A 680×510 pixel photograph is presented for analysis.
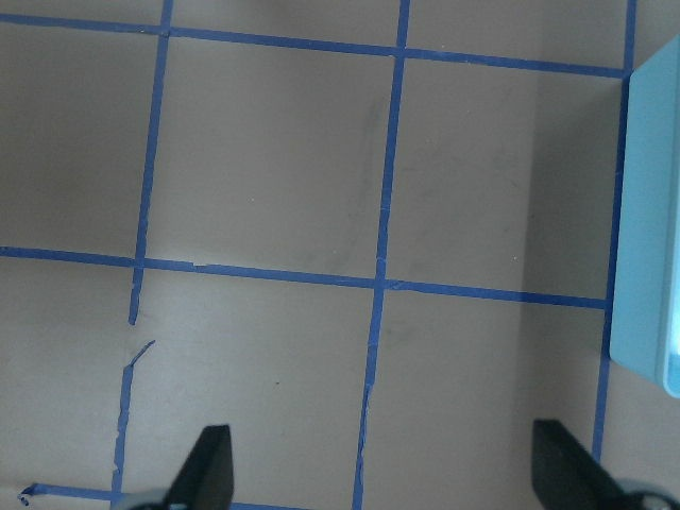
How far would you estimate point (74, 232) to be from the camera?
1.643 feet

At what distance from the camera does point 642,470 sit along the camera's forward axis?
0.504 m

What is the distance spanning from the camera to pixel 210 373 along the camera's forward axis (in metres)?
0.501

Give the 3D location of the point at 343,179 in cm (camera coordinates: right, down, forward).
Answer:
(-0.3, -7.5, 50.5)

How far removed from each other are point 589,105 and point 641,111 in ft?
0.163

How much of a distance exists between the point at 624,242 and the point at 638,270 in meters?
0.043

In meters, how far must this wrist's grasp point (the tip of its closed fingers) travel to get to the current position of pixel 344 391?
0.353

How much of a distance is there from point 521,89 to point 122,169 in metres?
0.418

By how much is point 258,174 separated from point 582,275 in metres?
0.350

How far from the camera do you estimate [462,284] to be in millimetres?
506

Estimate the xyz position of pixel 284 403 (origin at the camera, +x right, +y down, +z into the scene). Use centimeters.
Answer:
(-6.4, 15.5, 50.2)

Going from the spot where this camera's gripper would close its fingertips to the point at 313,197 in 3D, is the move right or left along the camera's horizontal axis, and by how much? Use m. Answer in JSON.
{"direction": "left", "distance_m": 0.044}

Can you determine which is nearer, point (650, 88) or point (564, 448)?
point (564, 448)

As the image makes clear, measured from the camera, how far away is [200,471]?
4.62 inches

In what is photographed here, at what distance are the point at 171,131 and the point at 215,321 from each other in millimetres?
200

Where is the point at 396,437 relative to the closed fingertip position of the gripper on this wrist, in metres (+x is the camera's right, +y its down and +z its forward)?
(0.041, 0.130, 0.343)

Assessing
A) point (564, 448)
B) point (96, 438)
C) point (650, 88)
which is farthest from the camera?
point (96, 438)

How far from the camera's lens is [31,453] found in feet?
1.634

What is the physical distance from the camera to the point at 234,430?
501 millimetres

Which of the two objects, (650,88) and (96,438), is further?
(96,438)

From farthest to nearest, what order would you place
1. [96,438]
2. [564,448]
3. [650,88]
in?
[96,438], [650,88], [564,448]

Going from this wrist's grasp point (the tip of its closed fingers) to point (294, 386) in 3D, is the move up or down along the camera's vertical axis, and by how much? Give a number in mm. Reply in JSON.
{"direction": "down", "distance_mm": 78}

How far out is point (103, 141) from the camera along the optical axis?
1.647ft

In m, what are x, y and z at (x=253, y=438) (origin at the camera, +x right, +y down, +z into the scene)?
(-0.095, 0.191, 0.501)

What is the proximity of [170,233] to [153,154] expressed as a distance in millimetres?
83

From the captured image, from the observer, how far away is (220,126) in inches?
19.86
